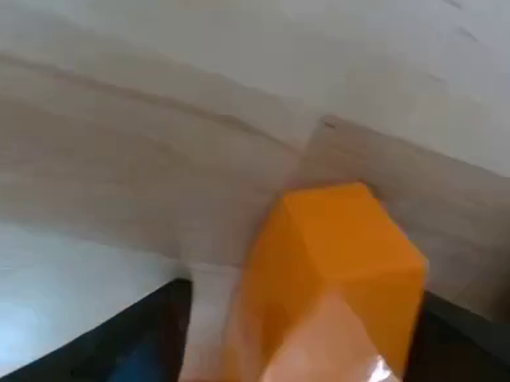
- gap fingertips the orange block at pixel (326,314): 36 mm
